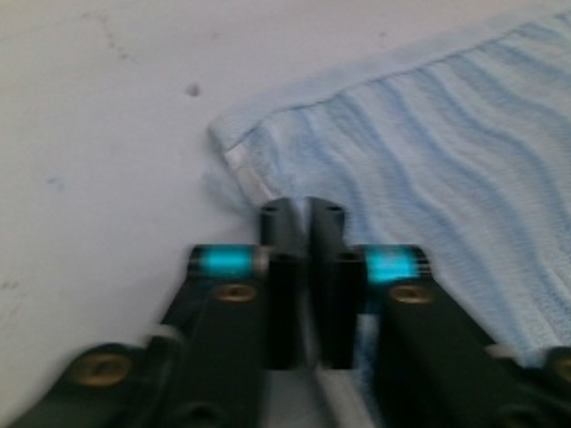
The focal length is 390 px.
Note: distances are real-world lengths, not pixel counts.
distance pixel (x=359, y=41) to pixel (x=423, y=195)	87 mm
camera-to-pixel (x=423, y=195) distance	106 mm
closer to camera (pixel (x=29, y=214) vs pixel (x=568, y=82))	pixel (x=29, y=214)
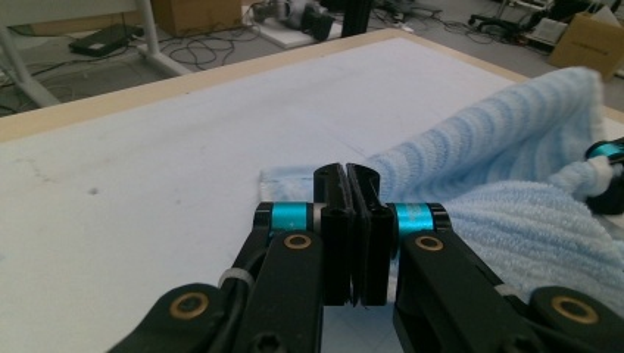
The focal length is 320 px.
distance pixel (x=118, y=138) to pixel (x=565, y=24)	3418 mm
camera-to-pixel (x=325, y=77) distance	392 mm
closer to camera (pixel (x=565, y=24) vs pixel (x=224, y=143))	pixel (x=224, y=143)
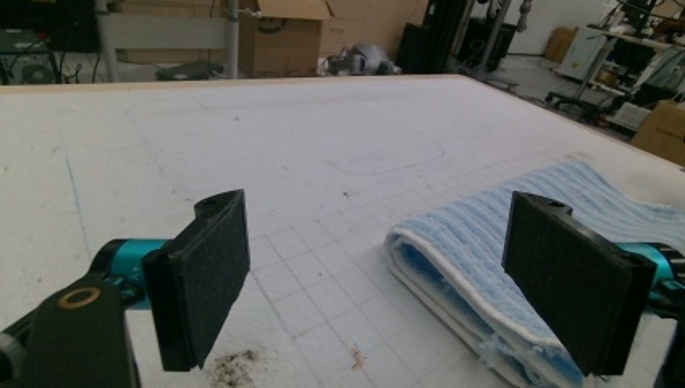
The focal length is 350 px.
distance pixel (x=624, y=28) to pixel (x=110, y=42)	4228 mm
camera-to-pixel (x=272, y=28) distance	2226 mm
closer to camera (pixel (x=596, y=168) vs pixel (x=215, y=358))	pixel (x=215, y=358)
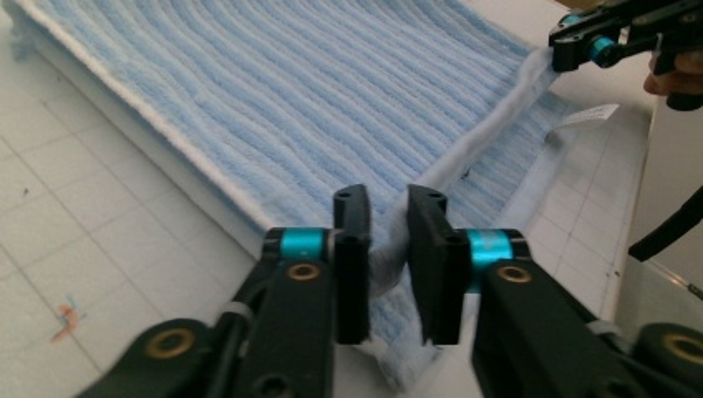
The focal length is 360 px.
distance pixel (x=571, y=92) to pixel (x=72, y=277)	350 mm
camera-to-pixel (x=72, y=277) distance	112 mm
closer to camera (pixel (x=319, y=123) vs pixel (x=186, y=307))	pixel (x=186, y=307)
